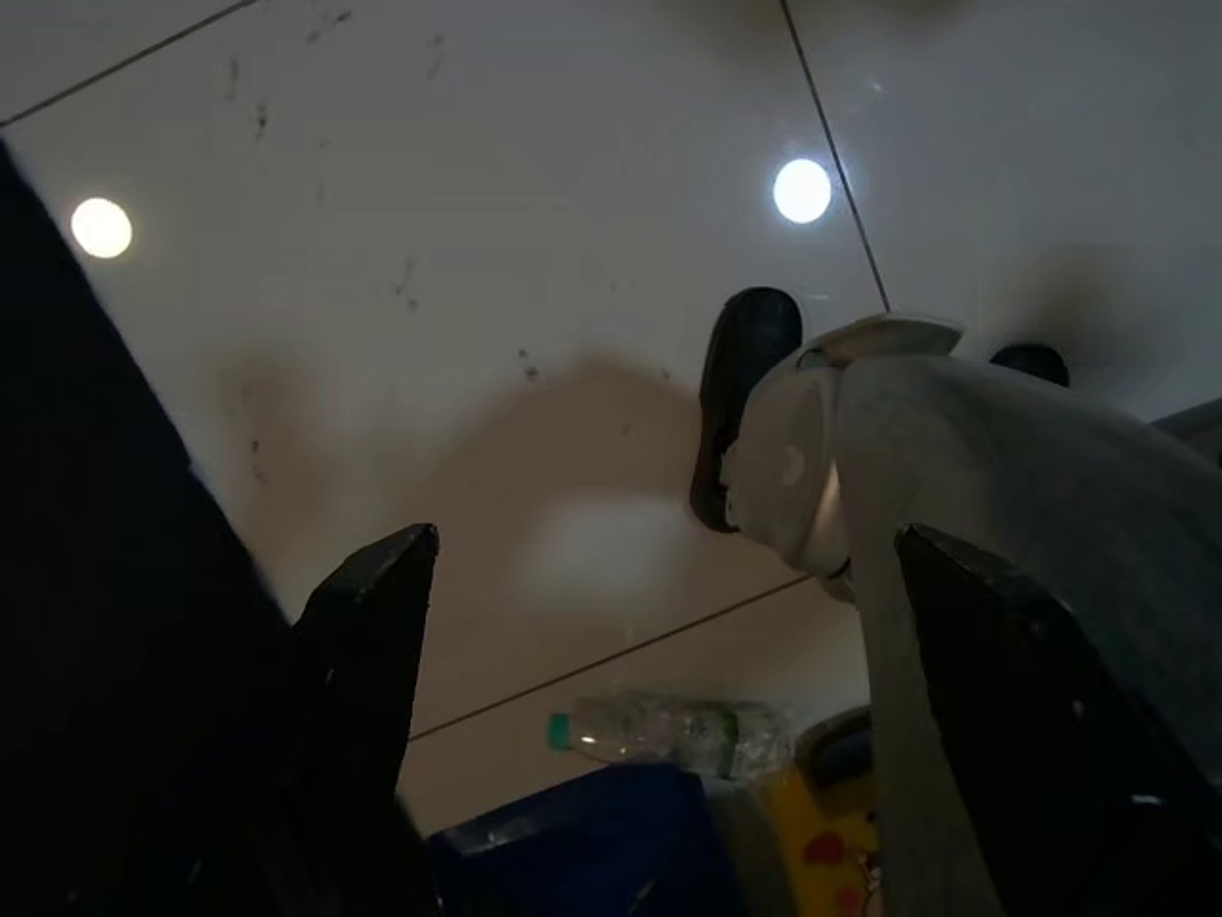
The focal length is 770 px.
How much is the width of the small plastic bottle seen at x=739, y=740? About 4.6 cm.
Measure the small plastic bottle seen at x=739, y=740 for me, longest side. About 18.8 cm.
